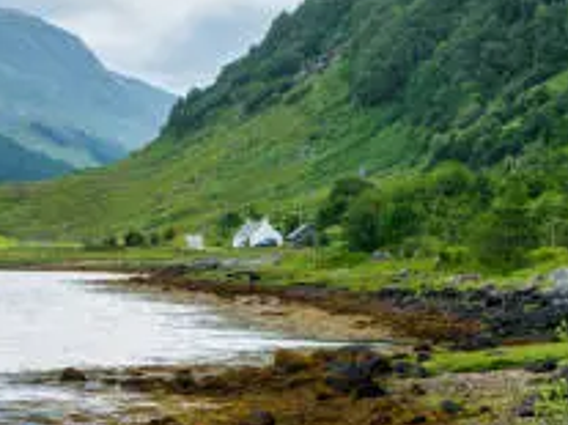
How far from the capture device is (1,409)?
62.2 m

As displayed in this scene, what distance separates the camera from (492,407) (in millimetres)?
57583

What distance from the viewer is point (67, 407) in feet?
208

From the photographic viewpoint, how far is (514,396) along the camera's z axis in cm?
5966

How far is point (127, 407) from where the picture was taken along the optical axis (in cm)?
6346

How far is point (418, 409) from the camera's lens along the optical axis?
191 feet

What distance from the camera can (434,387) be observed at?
6556 centimetres

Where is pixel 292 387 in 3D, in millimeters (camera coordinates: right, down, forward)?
(372, 9541, 68471)

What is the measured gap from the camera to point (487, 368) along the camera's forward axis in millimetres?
71800

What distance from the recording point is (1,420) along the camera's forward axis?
5826 centimetres
